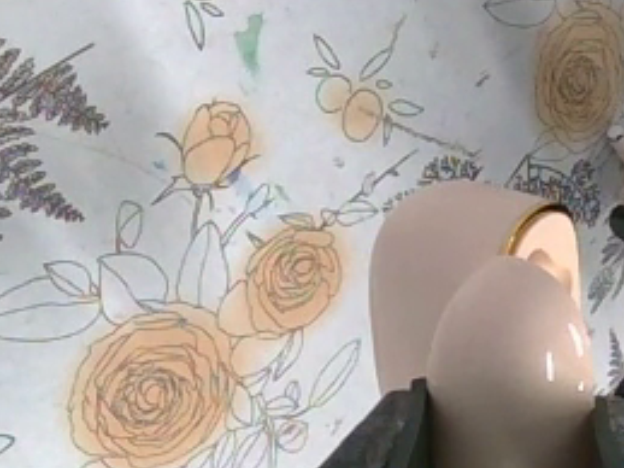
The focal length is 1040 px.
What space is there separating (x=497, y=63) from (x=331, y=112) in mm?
53

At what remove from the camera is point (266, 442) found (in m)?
0.263

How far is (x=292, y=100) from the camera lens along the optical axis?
0.243 meters

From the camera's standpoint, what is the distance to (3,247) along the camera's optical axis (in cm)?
21.6

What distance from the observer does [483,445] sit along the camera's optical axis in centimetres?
13.2

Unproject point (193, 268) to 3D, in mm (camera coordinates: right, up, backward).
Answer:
(-25, -8, -240)

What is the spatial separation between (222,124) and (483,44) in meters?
0.076

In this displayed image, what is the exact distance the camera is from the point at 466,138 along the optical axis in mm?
275

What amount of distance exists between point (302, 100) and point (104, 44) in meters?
0.047

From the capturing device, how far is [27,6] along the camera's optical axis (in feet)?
0.680

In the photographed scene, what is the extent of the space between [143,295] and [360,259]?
2.25 inches

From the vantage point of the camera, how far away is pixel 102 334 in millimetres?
232

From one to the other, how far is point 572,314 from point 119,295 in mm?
126

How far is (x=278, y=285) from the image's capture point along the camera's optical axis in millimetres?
253

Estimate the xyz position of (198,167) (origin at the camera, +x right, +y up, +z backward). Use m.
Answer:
(-0.023, 0.014, -0.235)

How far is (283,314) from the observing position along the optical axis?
256 mm

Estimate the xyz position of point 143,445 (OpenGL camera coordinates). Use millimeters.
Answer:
(-37, -48, -244)
